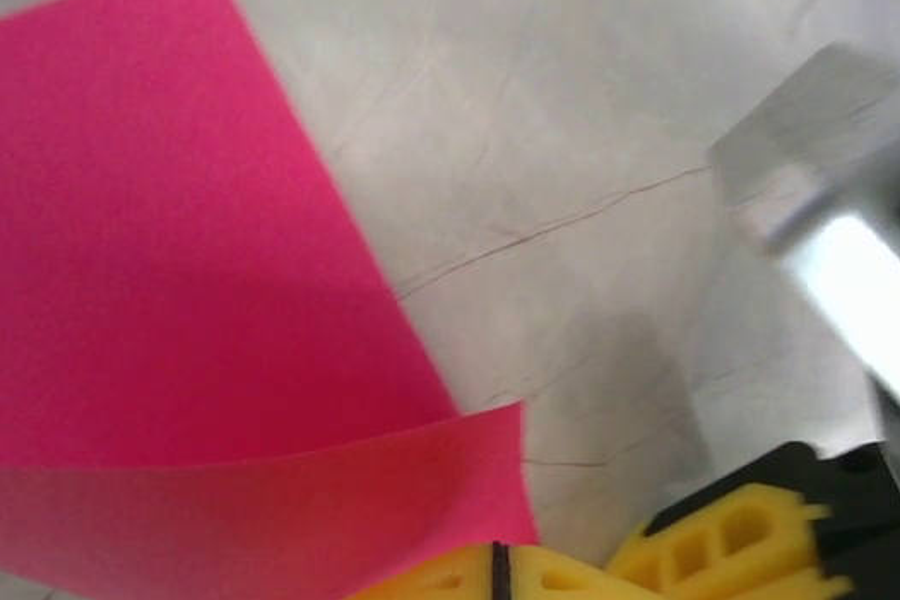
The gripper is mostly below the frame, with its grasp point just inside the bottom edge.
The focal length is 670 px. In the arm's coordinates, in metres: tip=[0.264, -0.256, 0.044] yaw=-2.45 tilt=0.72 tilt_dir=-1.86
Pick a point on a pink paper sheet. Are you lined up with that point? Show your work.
Pink paper sheet: pixel (182, 320)
Going straight down, the gripper lands at: (411, 528)
Gap right in the image ≈ -0.034 m
Gap up in the image ≈ 0.037 m
Image right, in the arm's axes = (cos(yaw), sin(yaw)) = (cos(-2.45), sin(-2.45)) = (-0.770, -0.638)
Image up, in the arm's axes = (-sin(yaw), cos(yaw)) = (0.638, -0.770)
Move = gap right × image right + gap up × image up = -0.034 × (-0.770, -0.638) + 0.037 × (0.638, -0.770) = (0.050, -0.007) m
Target = tip + move = (0.264, -0.256) + (0.050, -0.007) = (0.314, -0.263) m
Distance to move = √(0.050² + (-0.007)²) = 0.050 m
Lined up (within 0.02 m)? 0.050 ≥ 0.02, so no
